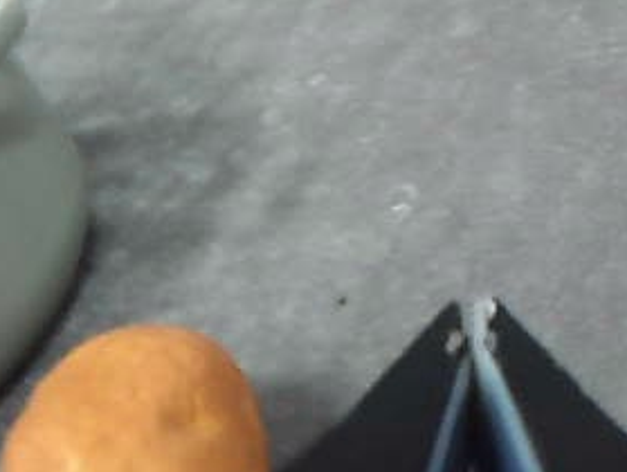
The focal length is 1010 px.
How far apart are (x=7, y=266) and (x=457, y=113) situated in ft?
0.594

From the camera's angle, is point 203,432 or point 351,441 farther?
point 203,432

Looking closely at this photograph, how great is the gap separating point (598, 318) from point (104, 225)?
234 mm

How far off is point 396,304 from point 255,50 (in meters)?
0.245

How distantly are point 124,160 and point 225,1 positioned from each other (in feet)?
0.535

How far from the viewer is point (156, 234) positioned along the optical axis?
432mm

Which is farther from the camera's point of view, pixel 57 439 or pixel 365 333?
pixel 365 333

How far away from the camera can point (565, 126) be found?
0.382 m

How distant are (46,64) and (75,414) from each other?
433mm

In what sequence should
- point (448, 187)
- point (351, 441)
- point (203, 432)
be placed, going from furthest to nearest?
1. point (448, 187)
2. point (203, 432)
3. point (351, 441)

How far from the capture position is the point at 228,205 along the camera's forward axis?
42.9 cm

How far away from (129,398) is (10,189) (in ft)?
0.486

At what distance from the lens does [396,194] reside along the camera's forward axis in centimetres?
39.1

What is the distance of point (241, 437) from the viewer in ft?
0.779

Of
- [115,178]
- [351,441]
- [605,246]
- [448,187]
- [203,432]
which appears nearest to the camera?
[351,441]

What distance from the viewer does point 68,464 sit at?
231mm

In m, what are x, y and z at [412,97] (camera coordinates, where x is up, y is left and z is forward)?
(0.061, -0.043, 0.445)

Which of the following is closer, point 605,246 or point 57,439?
point 57,439

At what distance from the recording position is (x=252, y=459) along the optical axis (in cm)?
23.7

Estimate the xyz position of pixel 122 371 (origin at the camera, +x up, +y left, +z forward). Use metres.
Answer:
(-0.030, 0.042, 0.240)

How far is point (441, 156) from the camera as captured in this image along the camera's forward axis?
39.9 centimetres

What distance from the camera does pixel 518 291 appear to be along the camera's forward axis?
32.3 centimetres

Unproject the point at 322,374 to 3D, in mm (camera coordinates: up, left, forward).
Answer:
(-43, -3, 330)
